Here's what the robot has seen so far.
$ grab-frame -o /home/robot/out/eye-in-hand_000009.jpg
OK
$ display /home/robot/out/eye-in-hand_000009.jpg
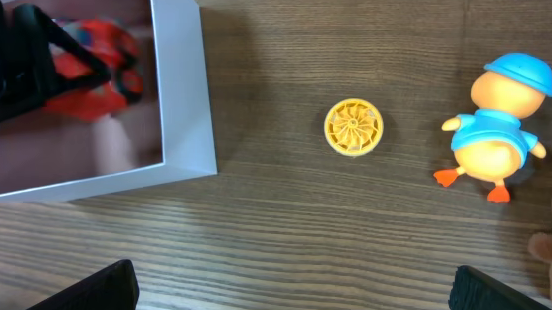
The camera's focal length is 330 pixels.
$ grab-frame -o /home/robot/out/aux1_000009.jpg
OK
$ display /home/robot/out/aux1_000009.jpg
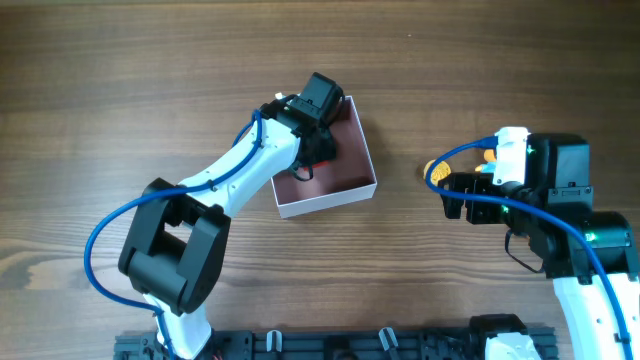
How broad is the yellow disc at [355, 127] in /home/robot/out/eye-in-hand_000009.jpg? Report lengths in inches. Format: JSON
{"answer_in": 2.0}

